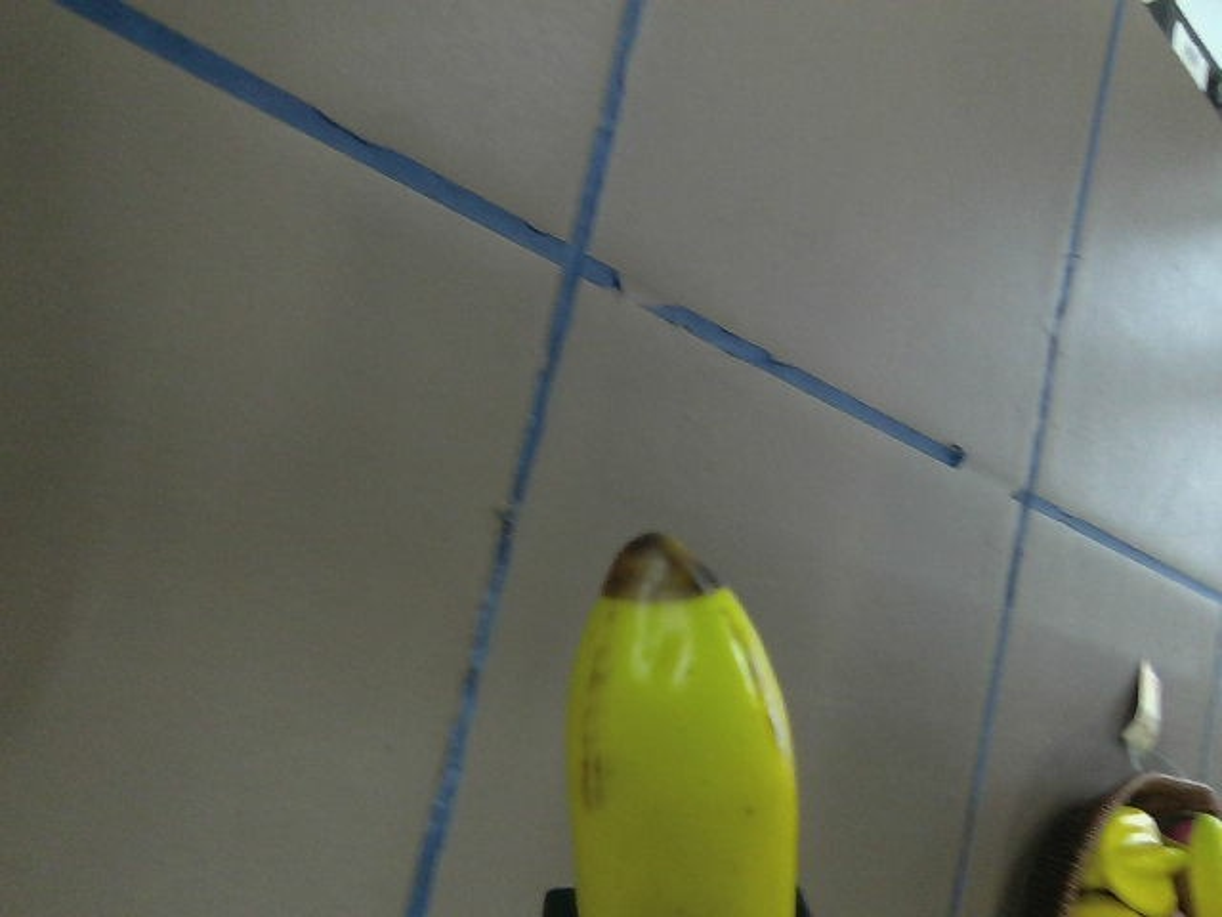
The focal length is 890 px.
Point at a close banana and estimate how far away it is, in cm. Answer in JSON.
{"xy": [680, 749], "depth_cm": 13.7}
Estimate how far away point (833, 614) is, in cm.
52.7
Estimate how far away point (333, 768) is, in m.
0.335
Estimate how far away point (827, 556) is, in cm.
51.8
